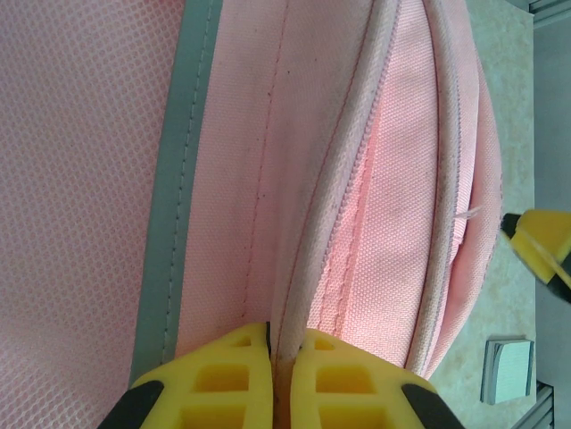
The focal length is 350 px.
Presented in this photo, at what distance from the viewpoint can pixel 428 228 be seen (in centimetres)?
10.2

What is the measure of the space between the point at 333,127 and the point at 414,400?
0.053m

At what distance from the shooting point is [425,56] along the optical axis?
9.8 centimetres

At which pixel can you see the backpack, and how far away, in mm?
[375, 206], 97 mm

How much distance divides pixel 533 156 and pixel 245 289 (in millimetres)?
714

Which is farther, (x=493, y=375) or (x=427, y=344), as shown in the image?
(x=493, y=375)

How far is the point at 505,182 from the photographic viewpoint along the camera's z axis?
1.836 ft

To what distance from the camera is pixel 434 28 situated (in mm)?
99

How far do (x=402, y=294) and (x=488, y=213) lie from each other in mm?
52

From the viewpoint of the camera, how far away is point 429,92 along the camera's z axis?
0.100 meters

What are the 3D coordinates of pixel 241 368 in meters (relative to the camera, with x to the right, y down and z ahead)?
(-0.008, 0.031, 0.071)

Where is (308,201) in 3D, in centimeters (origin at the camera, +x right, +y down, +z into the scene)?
(0.6, -0.3, 7.3)

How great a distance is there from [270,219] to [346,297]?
0.096 ft

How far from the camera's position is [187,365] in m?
0.070

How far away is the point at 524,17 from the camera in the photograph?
23.21 inches

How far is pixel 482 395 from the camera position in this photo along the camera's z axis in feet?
1.737

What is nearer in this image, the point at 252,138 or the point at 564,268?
the point at 252,138

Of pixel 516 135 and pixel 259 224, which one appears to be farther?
pixel 516 135
